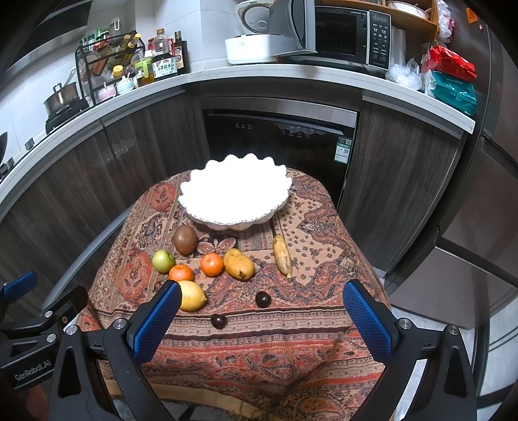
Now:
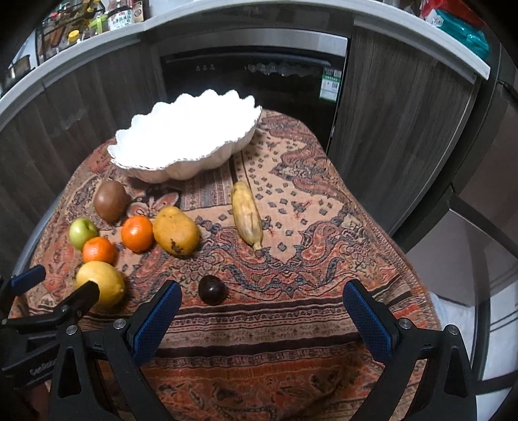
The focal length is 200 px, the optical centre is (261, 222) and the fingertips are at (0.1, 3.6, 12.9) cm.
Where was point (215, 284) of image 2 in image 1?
[265, 296]
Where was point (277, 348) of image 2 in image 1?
[298, 332]
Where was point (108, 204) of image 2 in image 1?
[186, 243]
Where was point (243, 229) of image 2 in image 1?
[281, 266]
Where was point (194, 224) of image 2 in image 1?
[251, 261]
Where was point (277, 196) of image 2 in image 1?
[301, 244]
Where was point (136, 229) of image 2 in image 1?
[213, 262]
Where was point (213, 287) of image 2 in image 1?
[264, 298]
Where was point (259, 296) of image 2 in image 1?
[289, 303]
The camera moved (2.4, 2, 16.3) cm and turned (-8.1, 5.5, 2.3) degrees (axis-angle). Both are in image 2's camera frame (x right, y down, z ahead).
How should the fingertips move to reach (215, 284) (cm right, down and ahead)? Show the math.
Match in image 1: (265, 296)
Lens distortion: too large to triangulate
Depth ≈ 18.1 cm
Right of the camera ≈ -4.4 cm
Down from the camera ≈ 5.9 cm
From the fingertips = (right, down, depth) - fingertips = (-4.4, 5.9, 18.1) - (0.1, 3.6, 12.9) = (-4.5, 2.3, 5.2) cm
Between the fingers? no
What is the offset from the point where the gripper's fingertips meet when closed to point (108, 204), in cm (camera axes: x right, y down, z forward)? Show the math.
Match in image 1: (186, 243)
Lens distortion: too large to triangulate
Depth ≈ 22.0 cm
Right of the camera ≈ -21.6 cm
Down from the camera ≈ -2.6 cm
From the fingertips = (right, down, depth) - fingertips = (-21.6, -2.6, 22.0) - (0.1, 3.6, 12.9) = (-21.7, -6.2, 9.1) cm
Between the fingers? no
